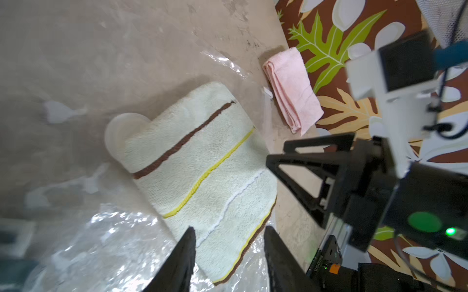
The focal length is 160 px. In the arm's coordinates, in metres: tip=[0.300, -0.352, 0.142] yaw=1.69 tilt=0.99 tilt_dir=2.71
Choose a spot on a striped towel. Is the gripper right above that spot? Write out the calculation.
Striped towel: pixel (194, 159)
Spot straight below the gripper: (174, 222)
Gap right in the picture ≈ 0.013 m
Gap up in the picture ≈ 0.061 m
Picture right, in the arm's axes = (cos(yaw), sin(yaw)) = (cos(1.69), sin(1.69)) = (-0.119, 0.993)
Picture up, in the arm's axes = (-sin(yaw), cos(yaw)) = (-0.993, -0.119)
Move = gap right * picture right + gap up * picture up = 0.013 * (-0.119, 0.993) + 0.061 * (-0.993, -0.119) = (-0.062, 0.006) m
Target = tip + move = (0.300, -0.352) + (-0.062, 0.006) = (0.238, -0.346) m
Length of the move = sqrt((-0.062)^2 + 0.006^2) = 0.062 m
Lined up (within 0.02 m)? 0.062 >= 0.02, so no
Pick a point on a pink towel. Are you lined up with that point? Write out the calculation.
Pink towel: pixel (283, 68)
Spot straight below the gripper: (174, 222)
Gap right in the picture ≈ 0.225 m
Gap up in the picture ≈ 0.300 m
Picture right, in the arm's axes = (cos(yaw), sin(yaw)) = (cos(1.69), sin(1.69)) = (-0.119, 0.993)
Picture up, in the arm's axes = (-sin(yaw), cos(yaw)) = (-0.993, -0.119)
Move = gap right * picture right + gap up * picture up = 0.225 * (-0.119, 0.993) + 0.300 * (-0.993, -0.119) = (-0.325, 0.188) m
Target = tip + move = (0.300, -0.352) + (-0.325, 0.188) = (-0.025, -0.164) m
Length of the move = sqrt((-0.325)^2 + 0.188^2) = 0.375 m
Lined up (within 0.02 m)? 0.375 >= 0.02, so no
